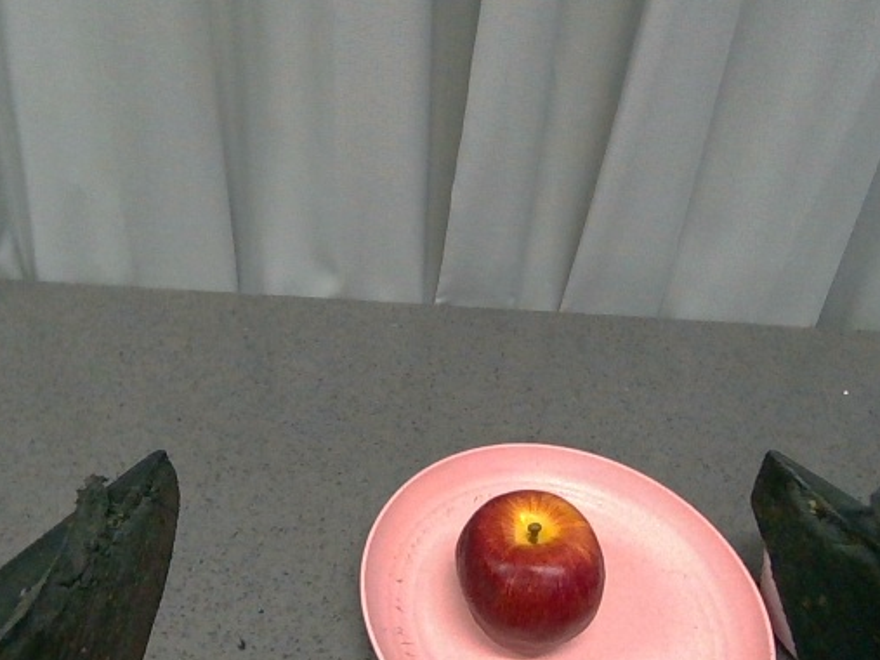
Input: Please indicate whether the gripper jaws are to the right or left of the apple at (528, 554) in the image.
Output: left
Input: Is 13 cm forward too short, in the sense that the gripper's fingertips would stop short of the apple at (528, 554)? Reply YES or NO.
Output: YES
